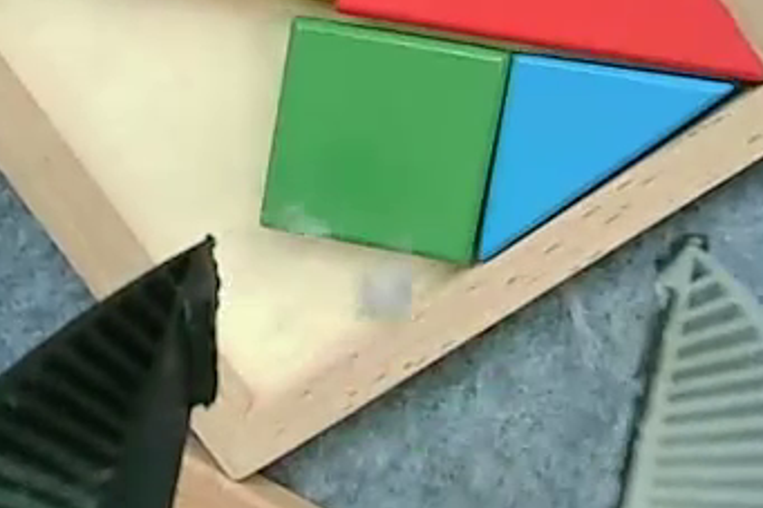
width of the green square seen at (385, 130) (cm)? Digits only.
3
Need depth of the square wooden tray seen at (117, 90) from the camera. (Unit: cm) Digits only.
18
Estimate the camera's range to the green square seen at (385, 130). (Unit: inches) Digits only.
6
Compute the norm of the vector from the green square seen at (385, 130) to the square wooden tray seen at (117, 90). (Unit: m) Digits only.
0.05
